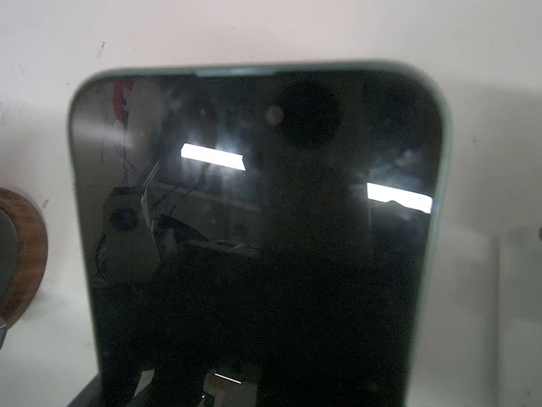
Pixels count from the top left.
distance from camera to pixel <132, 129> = 0.058m.
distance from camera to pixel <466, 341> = 0.171m.
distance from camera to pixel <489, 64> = 0.222m.
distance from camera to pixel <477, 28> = 0.230m.
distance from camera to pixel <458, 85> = 0.217m.
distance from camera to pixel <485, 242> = 0.187m.
